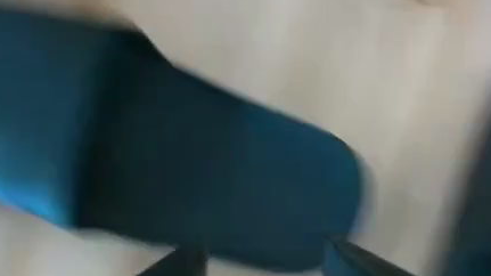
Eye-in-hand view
The forward offset of the dark slide at pixel column 8, row 121 from the gripper's fingertips along the tool axis is 7.6 centimetres.
The gripper is lined up with the dark slide at pixel column 8, row 121 once it moves 11.7 centimetres to the left and 2.5 centimetres up.
